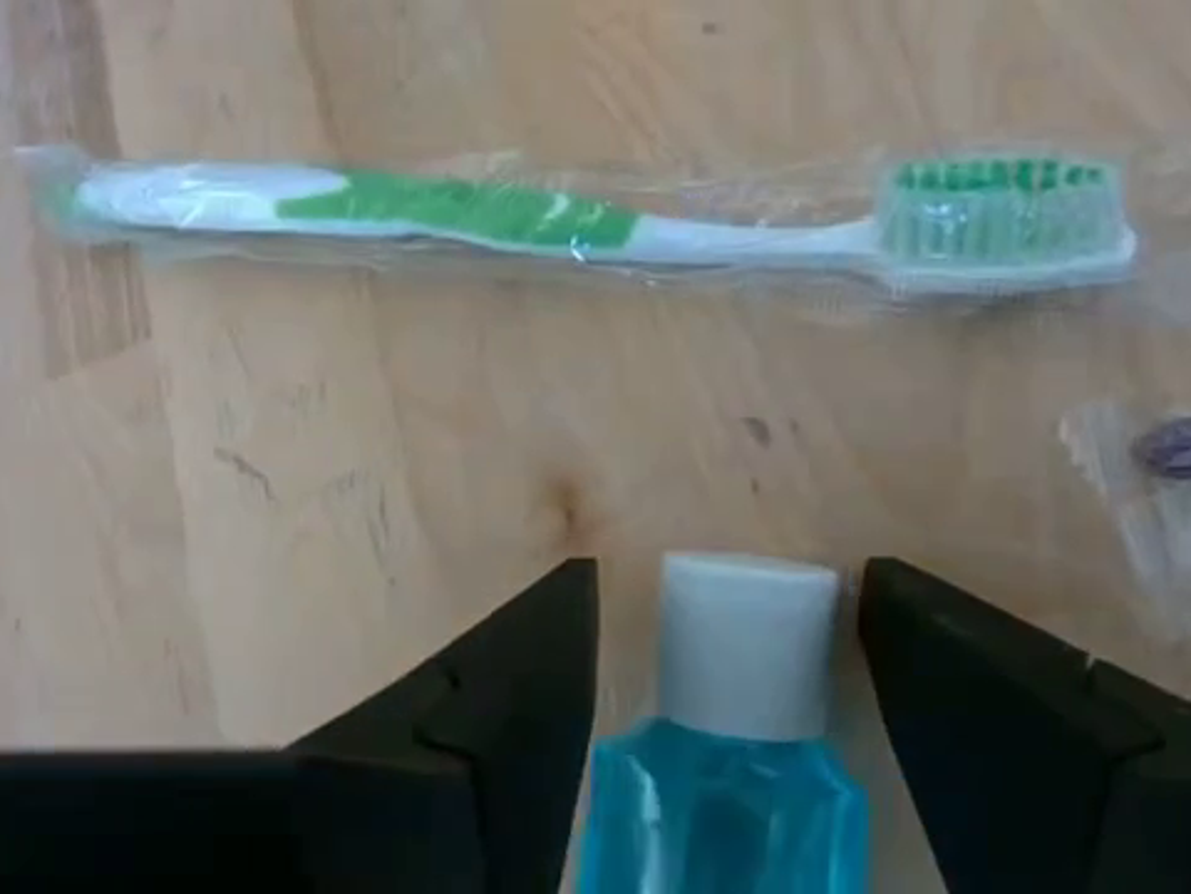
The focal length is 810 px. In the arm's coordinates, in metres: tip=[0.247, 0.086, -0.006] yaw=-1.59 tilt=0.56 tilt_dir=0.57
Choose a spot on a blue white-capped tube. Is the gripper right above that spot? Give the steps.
Blue white-capped tube: pixel (730, 721)
Where the gripper would land: (731, 589)
Error right in the image ≈ 0.003 m
Error up in the image ≈ -0.014 m
Image right, in the arm's axes = (cos(yaw), sin(yaw)) = (cos(-1.59), sin(-1.59)) = (-0.019, -1.000)
Image up, in the arm's axes = (-sin(yaw), cos(yaw)) = (1.000, -0.019)
Move = error right × image right + error up × image up = 0.003 × (-0.019, -1.000) + (-0.014) × (1.000, -0.019) = (-0.014, -0.003) m
New position = tip + move = (0.247, 0.086) + (-0.014, -0.003) = (0.233, 0.083) m
Distance to move = √((-0.014)² + (-0.003)²) = 0.014 m
Lined up (within 0.02 m)? 0.014 < 0.02, so yes
